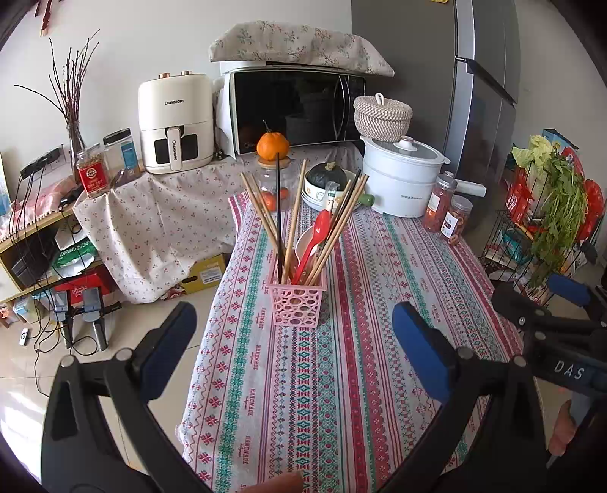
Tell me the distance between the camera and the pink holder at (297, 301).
31.1 centimeters
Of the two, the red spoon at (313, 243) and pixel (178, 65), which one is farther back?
pixel (178, 65)
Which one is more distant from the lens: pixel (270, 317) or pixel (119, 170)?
pixel (119, 170)
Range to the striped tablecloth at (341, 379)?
27.5 centimeters
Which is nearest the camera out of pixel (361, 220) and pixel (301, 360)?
pixel (301, 360)
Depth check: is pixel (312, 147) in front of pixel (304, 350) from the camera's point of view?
no
